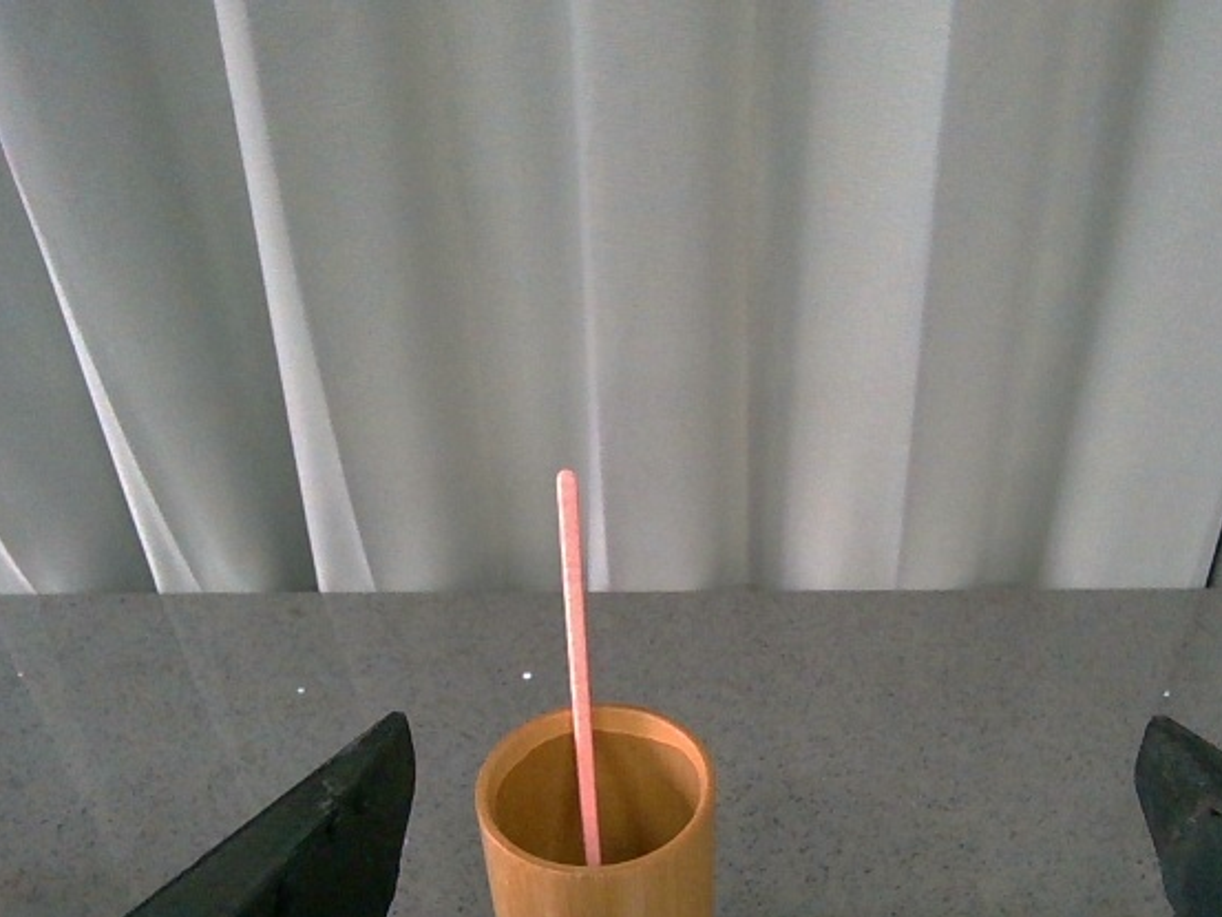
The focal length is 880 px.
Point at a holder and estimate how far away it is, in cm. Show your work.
Location: (599, 887)
Endpoints: (489, 882), (712, 882)
Size in pixels = 712 - 489 = 223 px
Actual size ≈ 7.5 cm
Distance from the camera = focal length × actual size / size in pixels = 880 × 7.5 / 223 = 29.6 cm
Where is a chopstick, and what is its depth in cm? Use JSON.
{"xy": [577, 666], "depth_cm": 32.6}
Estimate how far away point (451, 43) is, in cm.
48.9
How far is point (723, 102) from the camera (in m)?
0.49
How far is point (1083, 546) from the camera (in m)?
0.64
